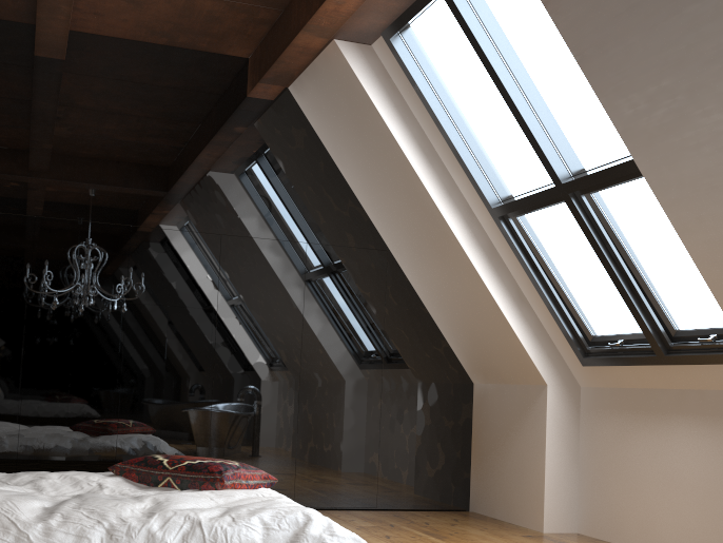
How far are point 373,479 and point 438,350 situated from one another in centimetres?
113

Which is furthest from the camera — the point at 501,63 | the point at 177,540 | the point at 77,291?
the point at 77,291

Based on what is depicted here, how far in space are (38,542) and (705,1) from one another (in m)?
3.18

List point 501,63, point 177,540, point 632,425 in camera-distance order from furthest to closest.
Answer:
point 632,425 > point 501,63 > point 177,540

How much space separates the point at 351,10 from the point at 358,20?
17.6 inches

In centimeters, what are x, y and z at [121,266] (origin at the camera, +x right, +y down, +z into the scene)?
(-171, -4, 661)

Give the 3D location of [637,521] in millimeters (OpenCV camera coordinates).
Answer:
(1713, 1555, 5844)

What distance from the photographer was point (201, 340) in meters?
6.75

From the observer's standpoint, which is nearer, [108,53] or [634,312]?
[634,312]

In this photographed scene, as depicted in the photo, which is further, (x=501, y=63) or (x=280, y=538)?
(x=501, y=63)

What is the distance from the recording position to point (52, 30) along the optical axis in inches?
239

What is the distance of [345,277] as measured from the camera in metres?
7.19

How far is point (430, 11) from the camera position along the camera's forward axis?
5.62 m

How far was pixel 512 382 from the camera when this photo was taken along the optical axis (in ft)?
22.6

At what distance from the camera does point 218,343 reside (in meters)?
6.79

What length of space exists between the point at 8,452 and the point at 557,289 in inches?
151

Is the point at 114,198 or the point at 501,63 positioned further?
the point at 114,198

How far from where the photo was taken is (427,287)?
23.5ft

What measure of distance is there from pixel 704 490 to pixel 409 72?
121 inches

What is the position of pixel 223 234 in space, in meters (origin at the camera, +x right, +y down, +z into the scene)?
(-1.02, -0.27, 6.90)

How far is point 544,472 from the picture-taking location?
639 centimetres

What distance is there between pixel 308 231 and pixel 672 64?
3.64 m

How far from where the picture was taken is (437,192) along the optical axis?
632 centimetres
